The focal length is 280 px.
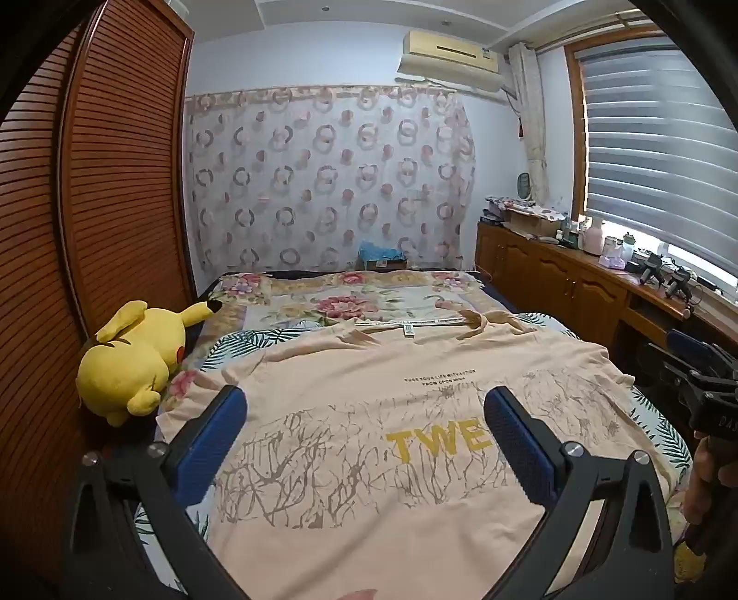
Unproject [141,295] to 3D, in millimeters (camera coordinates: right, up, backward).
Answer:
(-792, 39, -767)

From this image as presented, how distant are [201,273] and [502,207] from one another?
2414 millimetres

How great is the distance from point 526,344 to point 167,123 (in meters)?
1.44

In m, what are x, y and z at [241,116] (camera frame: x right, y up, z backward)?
(-0.934, 1.420, -1.612)

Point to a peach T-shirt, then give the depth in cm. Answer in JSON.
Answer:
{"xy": [369, 416], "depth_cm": 30.9}

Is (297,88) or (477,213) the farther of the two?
(477,213)

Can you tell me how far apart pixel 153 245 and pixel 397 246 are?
1752 millimetres

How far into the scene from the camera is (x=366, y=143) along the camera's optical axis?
1879 mm

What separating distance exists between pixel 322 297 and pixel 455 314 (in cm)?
88.6

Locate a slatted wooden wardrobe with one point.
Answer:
(92, 208)

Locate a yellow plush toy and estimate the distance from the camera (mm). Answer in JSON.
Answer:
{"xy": [134, 356], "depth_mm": 483}

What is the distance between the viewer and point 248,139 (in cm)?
170.3

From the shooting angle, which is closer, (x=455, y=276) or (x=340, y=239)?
(x=455, y=276)

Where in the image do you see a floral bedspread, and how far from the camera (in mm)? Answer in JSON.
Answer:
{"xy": [351, 300], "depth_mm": 1278}

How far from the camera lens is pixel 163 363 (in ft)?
1.83

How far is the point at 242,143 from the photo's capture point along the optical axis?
170.6 cm

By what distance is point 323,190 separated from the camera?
1.98 meters

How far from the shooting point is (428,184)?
2.05m

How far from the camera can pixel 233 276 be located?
140.3 centimetres

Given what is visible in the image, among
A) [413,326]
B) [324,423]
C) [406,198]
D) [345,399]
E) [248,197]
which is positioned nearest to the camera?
[324,423]

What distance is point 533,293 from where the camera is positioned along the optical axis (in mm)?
1644
